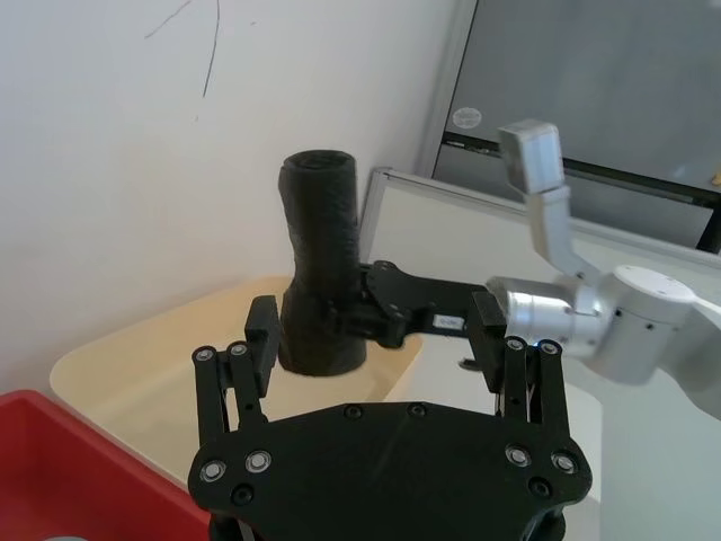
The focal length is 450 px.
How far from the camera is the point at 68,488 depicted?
33.9cm

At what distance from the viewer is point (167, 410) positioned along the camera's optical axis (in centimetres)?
49.9

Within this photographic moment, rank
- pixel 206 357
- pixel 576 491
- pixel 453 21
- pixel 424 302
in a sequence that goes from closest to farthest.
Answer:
pixel 576 491
pixel 206 357
pixel 424 302
pixel 453 21

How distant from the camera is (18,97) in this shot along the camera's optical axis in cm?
31.0

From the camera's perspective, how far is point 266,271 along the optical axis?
2.210 ft

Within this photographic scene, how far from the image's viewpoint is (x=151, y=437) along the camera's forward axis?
1.504 ft

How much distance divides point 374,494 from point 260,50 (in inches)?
19.13

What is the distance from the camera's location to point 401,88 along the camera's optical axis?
837 mm

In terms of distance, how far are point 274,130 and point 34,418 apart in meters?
0.387

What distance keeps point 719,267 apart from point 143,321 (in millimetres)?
838

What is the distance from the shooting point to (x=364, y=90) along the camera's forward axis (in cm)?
70.5

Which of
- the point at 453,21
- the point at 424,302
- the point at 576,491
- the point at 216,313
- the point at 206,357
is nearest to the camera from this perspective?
the point at 576,491

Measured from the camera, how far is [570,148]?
3.264 ft

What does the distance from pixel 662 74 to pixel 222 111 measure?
0.921 m

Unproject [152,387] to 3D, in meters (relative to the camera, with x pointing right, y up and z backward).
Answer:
(-0.229, -0.128, -0.488)

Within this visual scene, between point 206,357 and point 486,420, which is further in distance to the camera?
point 206,357

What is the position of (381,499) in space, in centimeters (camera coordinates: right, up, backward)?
(0.5, -5.2, -10.0)

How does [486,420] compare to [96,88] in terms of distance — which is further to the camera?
[96,88]

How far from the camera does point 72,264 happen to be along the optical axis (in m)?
0.406

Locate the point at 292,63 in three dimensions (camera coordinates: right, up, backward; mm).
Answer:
(-80, 249, -527)

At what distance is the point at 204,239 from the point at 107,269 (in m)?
0.122

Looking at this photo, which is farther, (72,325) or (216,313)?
(216,313)

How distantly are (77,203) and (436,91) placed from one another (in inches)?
33.35
